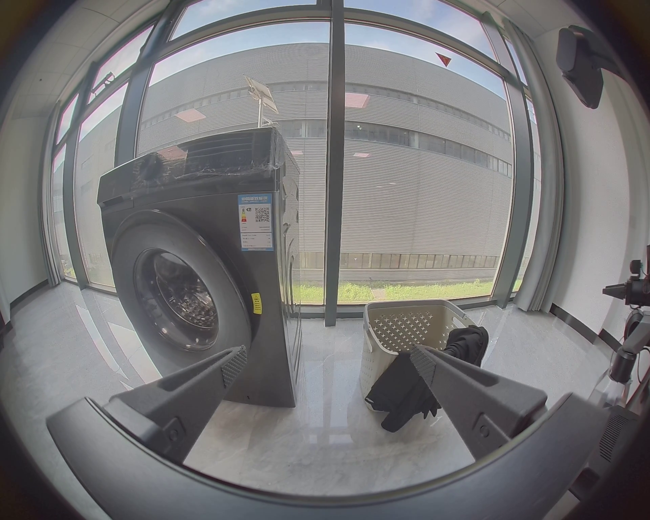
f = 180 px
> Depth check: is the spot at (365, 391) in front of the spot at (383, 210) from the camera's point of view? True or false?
true
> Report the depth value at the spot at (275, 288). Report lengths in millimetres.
358
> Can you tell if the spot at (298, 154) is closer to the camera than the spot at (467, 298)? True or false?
true
